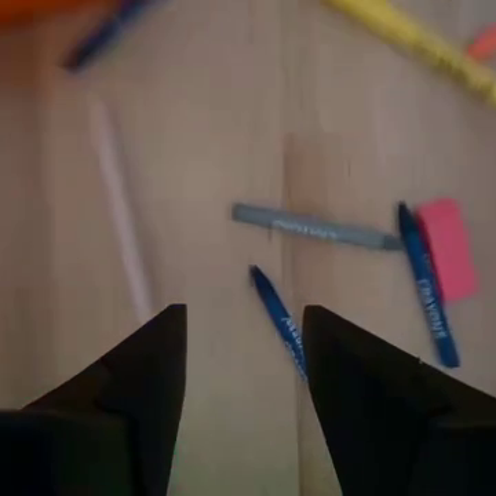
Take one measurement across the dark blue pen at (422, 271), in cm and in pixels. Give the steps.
True size ≈ 8.8 cm
Edges: (401, 202), (452, 367)
Apparent size = √((452 − 401)² + (367 − 202)²) = 173 px
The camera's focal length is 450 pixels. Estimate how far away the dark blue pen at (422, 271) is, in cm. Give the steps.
Distance from the camera = focal length × true size ÷ apparent size = 450 × 8.8 ÷ 173 = 22.9 cm
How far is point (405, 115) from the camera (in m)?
0.219
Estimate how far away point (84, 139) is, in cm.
20.1
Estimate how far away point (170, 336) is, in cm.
8.6
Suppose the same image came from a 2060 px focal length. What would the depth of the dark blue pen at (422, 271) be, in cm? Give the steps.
Distance from the camera = focal length × true size ÷ apparent size = 2060 × 8.8 ÷ 173 = 104.8 cm
